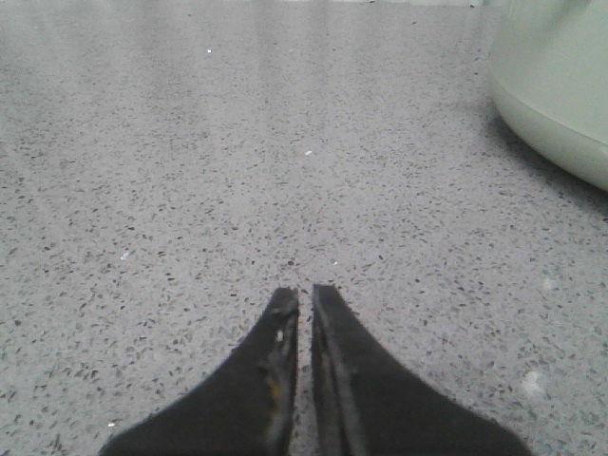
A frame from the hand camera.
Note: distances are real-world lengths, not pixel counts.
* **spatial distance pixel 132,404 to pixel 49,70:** 32.1 centimeters
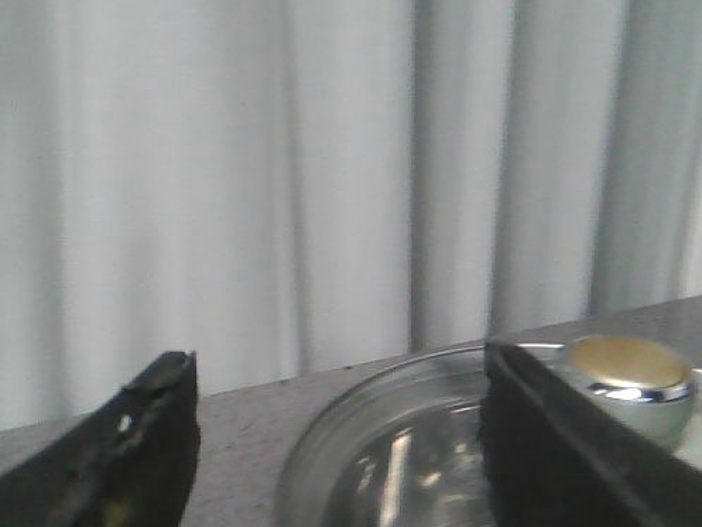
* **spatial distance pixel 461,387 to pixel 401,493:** 6.1 centimeters
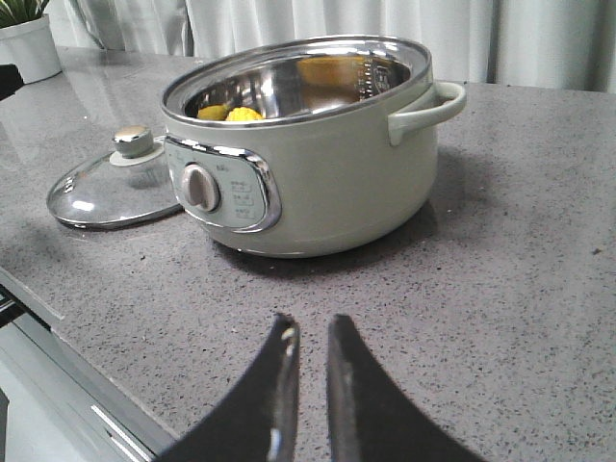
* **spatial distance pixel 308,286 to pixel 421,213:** 13.6 centimeters
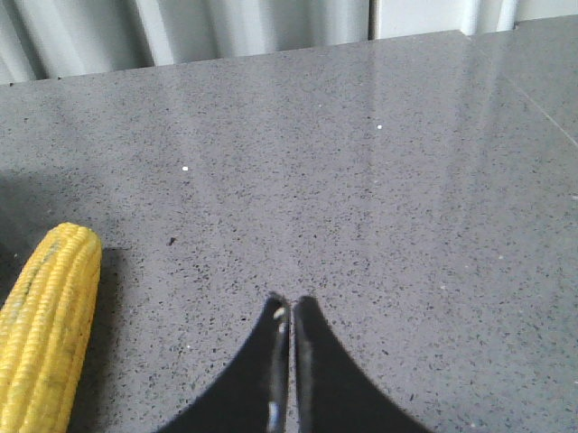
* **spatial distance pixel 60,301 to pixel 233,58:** 43.1 centimeters
